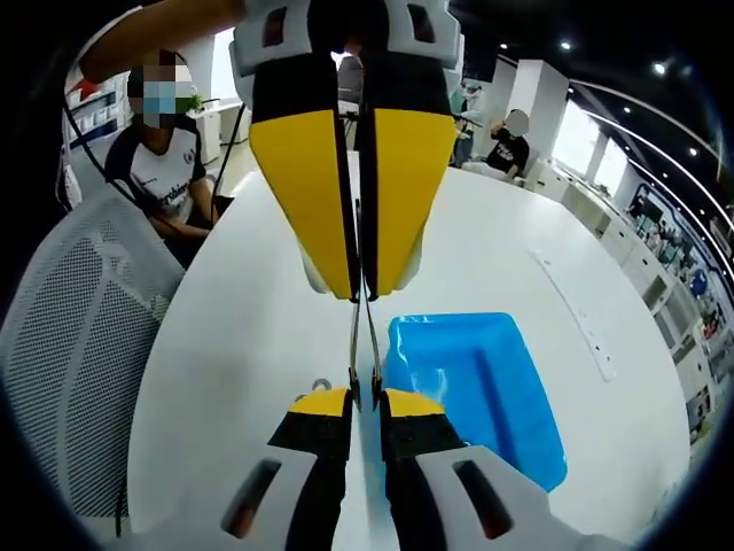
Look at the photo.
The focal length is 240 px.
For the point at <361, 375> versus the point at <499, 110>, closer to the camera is the point at <361, 375>.
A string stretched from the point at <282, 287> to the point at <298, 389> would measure 11.7 cm.
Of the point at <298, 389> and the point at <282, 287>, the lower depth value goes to the point at <298, 389>.
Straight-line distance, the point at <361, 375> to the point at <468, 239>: 30.0 cm.
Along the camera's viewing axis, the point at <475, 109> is 190.4 cm out.
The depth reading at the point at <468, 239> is 38.7 cm.
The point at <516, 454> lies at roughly 14.3 cm from the camera.
